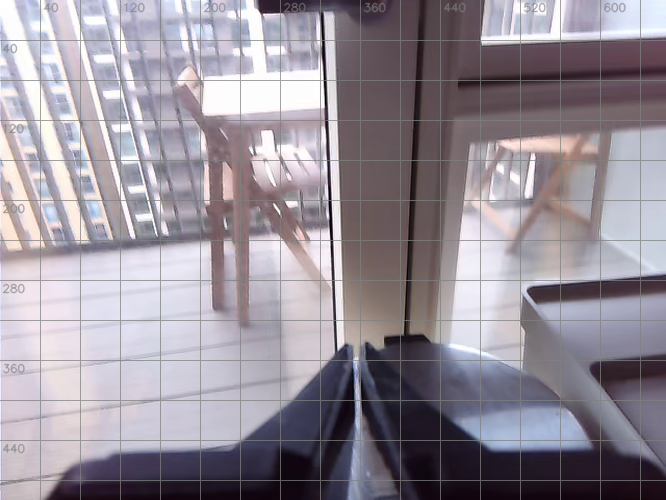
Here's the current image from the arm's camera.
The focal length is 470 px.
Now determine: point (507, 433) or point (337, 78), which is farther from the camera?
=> point (337, 78)
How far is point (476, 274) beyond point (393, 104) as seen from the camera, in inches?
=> 8.9
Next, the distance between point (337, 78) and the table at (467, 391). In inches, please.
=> 15.3
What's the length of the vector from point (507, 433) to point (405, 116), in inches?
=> 15.0
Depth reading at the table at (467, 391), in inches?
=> 20.8
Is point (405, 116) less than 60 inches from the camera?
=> Yes
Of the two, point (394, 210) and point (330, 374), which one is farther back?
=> point (394, 210)
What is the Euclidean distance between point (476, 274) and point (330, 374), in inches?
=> 28.7
